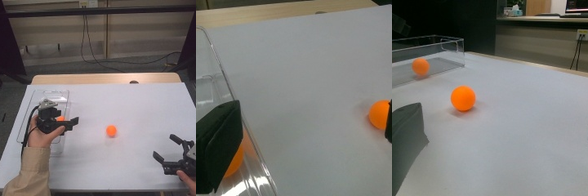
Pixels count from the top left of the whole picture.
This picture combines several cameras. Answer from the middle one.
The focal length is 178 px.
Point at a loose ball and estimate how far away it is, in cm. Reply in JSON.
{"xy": [378, 114], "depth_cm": 23.0}
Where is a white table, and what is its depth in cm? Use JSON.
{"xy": [319, 61], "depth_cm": 31.4}
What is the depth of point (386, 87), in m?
0.307
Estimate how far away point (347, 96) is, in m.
0.276
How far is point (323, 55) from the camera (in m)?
0.325
